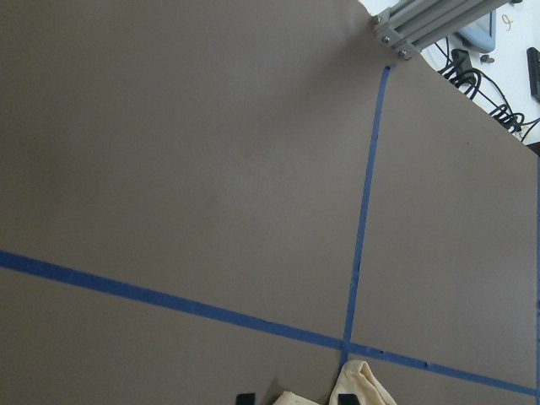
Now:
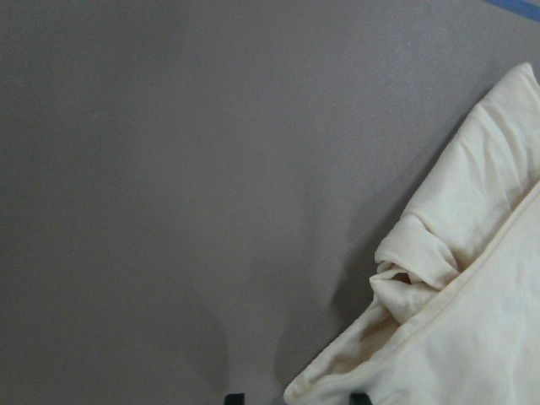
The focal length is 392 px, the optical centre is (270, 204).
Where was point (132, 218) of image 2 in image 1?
out of view
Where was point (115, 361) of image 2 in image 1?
out of view
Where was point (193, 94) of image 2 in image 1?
out of view
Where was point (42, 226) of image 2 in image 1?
out of view
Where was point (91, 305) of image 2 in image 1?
out of view
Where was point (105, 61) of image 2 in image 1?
out of view
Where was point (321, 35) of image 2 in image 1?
[165, 392]
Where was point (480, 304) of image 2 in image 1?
out of view
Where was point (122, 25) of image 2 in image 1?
out of view
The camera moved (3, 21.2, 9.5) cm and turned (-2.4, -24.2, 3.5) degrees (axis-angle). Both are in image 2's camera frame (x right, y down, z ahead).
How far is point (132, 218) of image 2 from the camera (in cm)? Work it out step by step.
Same point in image 1: out of view, so can't triangulate
Depth by eye ≈ 17.3 cm
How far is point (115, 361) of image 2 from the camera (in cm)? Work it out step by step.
Same point in image 1: out of view, so can't triangulate
Depth by eye ≈ 16.3 cm
